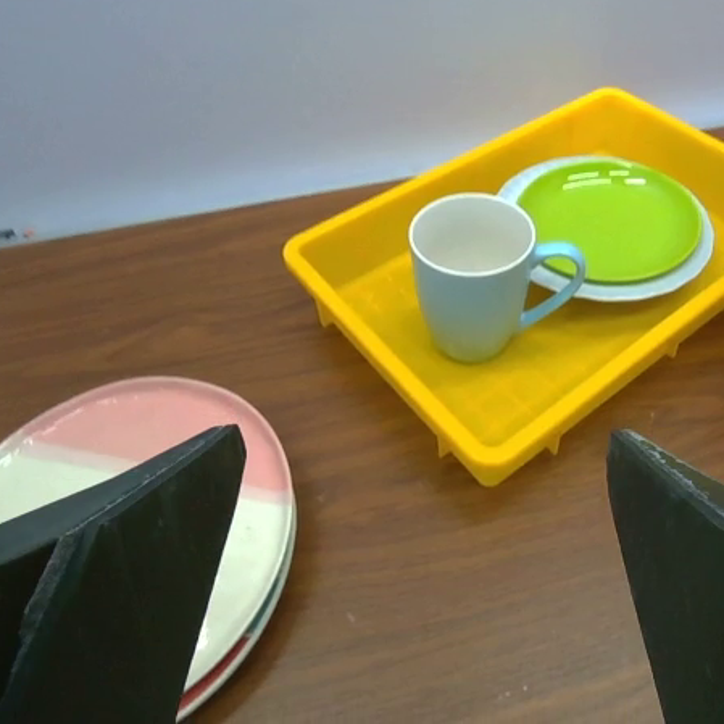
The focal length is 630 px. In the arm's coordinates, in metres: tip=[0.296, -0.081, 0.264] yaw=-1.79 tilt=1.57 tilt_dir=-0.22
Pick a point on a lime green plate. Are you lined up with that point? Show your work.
Lime green plate: pixel (631, 216)
Spot straight below the gripper: (455, 699)
Offset right in the picture ≈ 0.149 m
Offset up in the picture ≈ 0.343 m
Picture right, in the arm's axes = (cos(yaw), sin(yaw)) = (cos(-1.79), sin(-1.79)) = (-0.217, -0.976)
Picture up, in the arm's axes = (-sin(yaw), cos(yaw)) = (0.976, -0.217)
Move = offset right × picture right + offset up × picture up = 0.149 × (-0.217, -0.976) + 0.343 × (0.976, -0.217) = (0.302, -0.220) m
Goal = tip + move = (0.296, -0.081) + (0.302, -0.220) = (0.598, -0.301) m
Distance to move = √(0.302² + (-0.220)²) = 0.374 m
Lined up (within 0.02 m)? 0.374 ≥ 0.02, so no
